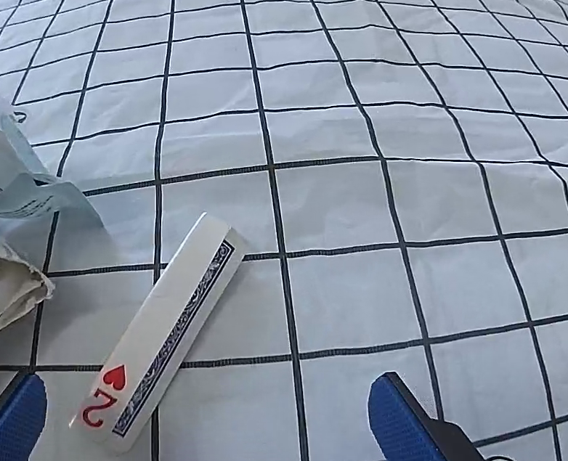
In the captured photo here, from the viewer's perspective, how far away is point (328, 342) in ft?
0.48

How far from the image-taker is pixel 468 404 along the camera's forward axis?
0.442 feet

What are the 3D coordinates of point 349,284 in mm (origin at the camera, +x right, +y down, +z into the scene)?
(24, 19, 158)

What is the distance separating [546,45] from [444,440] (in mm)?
302

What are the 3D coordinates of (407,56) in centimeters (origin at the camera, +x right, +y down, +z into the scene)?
(7.4, -10.0, 23.8)

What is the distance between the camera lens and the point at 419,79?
0.23m

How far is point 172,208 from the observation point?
0.17 metres

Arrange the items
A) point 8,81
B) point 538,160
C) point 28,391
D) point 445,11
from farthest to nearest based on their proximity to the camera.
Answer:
point 445,11 → point 8,81 → point 538,160 → point 28,391

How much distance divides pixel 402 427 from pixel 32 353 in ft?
0.42

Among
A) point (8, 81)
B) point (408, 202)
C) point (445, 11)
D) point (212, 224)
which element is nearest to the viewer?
point (212, 224)

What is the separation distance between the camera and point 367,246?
167 millimetres

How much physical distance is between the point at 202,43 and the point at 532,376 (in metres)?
0.23

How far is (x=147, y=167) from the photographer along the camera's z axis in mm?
184

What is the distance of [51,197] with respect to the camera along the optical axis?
0.462ft

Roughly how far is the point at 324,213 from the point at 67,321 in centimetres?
10.6

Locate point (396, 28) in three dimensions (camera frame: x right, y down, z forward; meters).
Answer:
(0.075, -0.127, 0.257)

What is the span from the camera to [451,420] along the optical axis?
0.13 m

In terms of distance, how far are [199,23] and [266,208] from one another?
15.2cm

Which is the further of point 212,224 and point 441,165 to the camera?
point 441,165

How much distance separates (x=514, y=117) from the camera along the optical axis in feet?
0.70

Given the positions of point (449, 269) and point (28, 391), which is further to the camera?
point (449, 269)

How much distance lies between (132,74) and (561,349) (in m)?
0.24

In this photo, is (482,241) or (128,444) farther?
(482,241)
